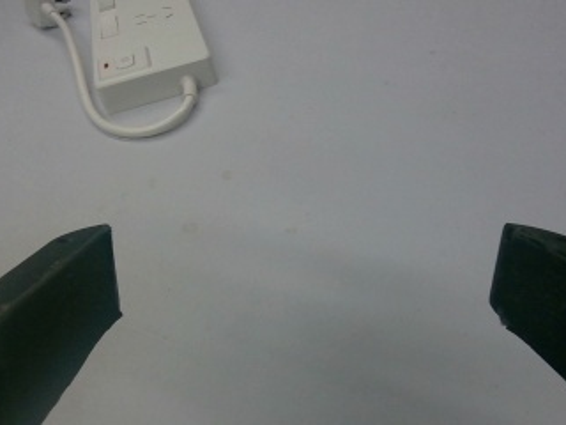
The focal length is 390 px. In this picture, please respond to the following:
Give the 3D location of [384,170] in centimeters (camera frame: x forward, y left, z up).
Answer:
(23.3, -6.0, 2.5)

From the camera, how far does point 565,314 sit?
0.246 feet

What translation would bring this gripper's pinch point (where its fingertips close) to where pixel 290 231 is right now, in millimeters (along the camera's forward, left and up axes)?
(100, 0, -4)

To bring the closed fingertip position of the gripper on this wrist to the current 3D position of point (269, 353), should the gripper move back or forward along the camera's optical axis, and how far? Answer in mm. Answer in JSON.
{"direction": "forward", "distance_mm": 63}

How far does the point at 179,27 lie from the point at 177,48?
0.03 metres

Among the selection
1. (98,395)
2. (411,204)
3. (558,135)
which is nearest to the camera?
(98,395)

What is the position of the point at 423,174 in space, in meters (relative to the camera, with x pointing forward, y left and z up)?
(0.229, -0.082, 0.022)

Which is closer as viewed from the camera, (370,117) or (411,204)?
(411,204)

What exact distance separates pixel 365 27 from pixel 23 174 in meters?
0.28

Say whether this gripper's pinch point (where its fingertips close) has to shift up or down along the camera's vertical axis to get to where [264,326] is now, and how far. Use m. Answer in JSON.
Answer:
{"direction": "down", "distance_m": 0.048}

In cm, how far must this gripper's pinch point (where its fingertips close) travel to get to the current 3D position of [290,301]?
8.5

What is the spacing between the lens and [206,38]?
331 millimetres

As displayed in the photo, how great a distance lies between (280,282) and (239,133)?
11.3 centimetres

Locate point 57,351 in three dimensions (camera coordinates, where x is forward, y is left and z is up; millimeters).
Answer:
(69, 41, -26)

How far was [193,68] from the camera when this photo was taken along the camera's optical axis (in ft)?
0.91

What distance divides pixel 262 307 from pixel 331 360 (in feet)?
0.13

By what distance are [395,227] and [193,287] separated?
0.11m

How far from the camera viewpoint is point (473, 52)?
29.2cm

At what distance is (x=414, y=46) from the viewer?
301 millimetres

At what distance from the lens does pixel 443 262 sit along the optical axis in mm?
196

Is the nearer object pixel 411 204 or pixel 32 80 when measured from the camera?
pixel 411 204

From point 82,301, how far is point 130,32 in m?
0.29

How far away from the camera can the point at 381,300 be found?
18.7 cm

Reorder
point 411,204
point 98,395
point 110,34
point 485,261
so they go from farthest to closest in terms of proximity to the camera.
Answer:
1. point 110,34
2. point 411,204
3. point 485,261
4. point 98,395

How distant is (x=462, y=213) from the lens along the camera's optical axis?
212 mm

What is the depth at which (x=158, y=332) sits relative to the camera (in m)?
0.18

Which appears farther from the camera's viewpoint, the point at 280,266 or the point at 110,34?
the point at 110,34
